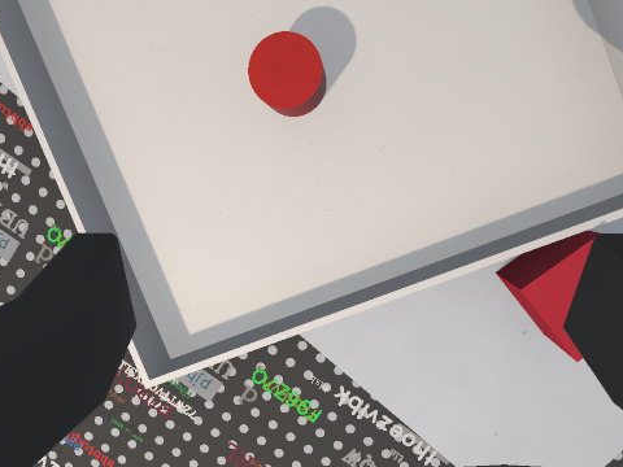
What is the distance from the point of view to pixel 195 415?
1.104 ft

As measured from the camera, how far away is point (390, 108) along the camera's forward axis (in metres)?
0.299

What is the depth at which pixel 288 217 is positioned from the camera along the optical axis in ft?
1.024

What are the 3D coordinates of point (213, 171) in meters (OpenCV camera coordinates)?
(-0.061, -0.039, 0.313)

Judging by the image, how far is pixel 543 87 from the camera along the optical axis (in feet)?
0.954

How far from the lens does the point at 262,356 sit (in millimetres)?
328

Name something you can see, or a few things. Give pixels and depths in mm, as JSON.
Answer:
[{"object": "tray", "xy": [345, 180], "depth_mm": 307}, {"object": "cylinder", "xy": [287, 73], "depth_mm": 266}, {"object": "block", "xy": [549, 284], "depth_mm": 259}]

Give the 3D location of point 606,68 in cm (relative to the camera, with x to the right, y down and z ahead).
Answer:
(16.7, -9.3, 28.7)

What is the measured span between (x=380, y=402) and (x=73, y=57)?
0.293 meters

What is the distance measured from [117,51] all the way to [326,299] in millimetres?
202

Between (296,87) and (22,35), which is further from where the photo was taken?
(22,35)

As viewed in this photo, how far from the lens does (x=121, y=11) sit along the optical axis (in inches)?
12.10

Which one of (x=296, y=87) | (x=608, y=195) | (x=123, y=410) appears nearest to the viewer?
(x=296, y=87)

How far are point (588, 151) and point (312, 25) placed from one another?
0.580ft

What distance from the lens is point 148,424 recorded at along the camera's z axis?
13.40 inches

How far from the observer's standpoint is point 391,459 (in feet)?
1.075

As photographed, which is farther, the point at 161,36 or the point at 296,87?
the point at 161,36

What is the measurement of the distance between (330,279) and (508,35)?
0.176 metres
